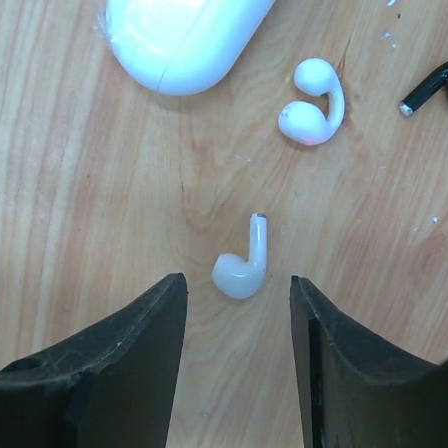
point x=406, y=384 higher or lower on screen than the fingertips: lower
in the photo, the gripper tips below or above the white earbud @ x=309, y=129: below
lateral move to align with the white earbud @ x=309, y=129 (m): 0.024 to the right
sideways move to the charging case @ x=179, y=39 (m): 0.015 to the left
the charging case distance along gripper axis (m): 0.037
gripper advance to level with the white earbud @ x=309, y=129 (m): 0.037
